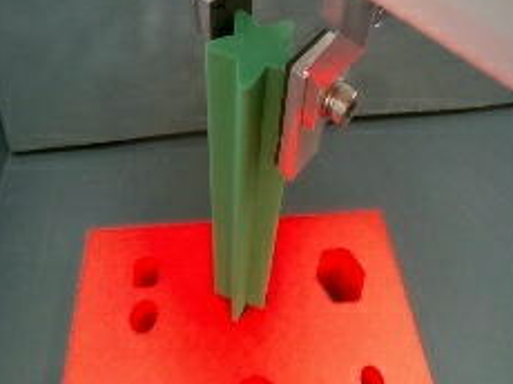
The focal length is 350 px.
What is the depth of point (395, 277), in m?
0.250
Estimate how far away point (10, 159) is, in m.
0.362
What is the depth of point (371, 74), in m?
0.390
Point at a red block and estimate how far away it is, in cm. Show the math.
Location: (335, 358)
Edge pixels: (70, 342), (420, 342)
Apparent size = 420 - 70 = 350 px
True size ~ 22.8 cm
Depth = focal length * true size / apparent size = 350 * 22.8 / 350 = 22.8 cm
